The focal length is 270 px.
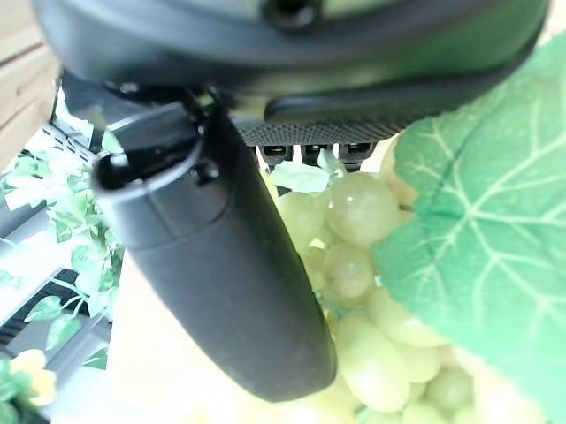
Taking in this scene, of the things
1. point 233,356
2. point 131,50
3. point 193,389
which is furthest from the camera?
point 193,389

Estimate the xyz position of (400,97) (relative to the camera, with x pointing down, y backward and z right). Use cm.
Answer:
(-2.5, -5.5, 2.4)

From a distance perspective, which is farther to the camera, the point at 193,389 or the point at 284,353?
the point at 193,389

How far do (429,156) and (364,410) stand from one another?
87mm

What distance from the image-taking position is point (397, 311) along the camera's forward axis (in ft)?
0.283

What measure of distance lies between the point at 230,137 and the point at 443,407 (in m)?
0.119

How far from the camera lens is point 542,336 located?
0.166 ft

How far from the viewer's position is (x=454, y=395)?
0.314ft

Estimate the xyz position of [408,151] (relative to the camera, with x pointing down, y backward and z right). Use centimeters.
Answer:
(-2.0, -7.9, 3.7)

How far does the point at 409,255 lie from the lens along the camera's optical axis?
7.6cm

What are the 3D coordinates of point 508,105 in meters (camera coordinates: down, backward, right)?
(-0.027, -0.061, 0.052)

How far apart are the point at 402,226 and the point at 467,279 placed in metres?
0.023

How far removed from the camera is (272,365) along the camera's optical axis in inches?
2.91

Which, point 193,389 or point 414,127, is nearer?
point 414,127

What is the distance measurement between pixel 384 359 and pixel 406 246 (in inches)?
1.59

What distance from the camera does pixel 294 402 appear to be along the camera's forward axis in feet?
0.288

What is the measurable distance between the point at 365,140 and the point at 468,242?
4.3 centimetres

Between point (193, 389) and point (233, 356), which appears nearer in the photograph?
point (233, 356)

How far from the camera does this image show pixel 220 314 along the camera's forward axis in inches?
2.50

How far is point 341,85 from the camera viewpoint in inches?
2.06

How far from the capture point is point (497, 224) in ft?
0.202

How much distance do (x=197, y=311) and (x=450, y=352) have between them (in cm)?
8.7

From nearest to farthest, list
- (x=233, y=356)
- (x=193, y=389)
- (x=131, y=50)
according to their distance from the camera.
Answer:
(x=131, y=50), (x=233, y=356), (x=193, y=389)
